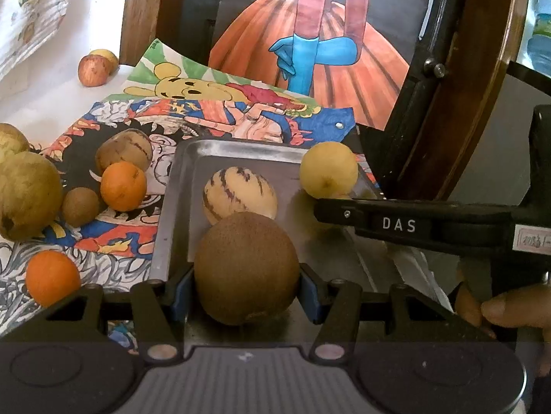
Is the sign of range_to(the striped fruit located at (x=234, y=190)) minus range_to(the large brown fruit located at (x=246, y=263)) negative or positive?
Answer:
positive
Suppose the lens is sharp at the distance of the striped fruit located at (x=234, y=190). Is the large brown fruit located at (x=246, y=263) blurry from being behind the focus or in front of the focus?
Answer:
in front of the focus
If detections are sorted by top-left-origin y in ascending order, which comes first, the yellow fruit located at (x=330, y=167) or the large brown fruit located at (x=246, y=263)?
Answer:
the yellow fruit
In a photo editor, should I drag the yellow fruit located at (x=330, y=167) right or left to bring it horizontally closer to the striped fruit located at (x=234, y=190)?
Answer:
left
